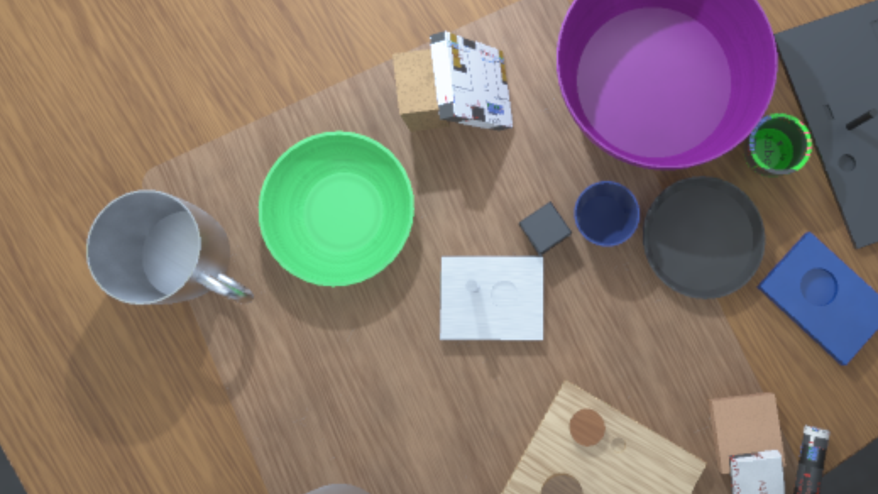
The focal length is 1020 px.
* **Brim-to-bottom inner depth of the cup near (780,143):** 5.6 centimetres
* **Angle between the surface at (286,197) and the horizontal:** 47°
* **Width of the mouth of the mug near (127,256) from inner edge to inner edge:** 8.7 centimetres
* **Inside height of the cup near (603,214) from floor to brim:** 4.6 centimetres
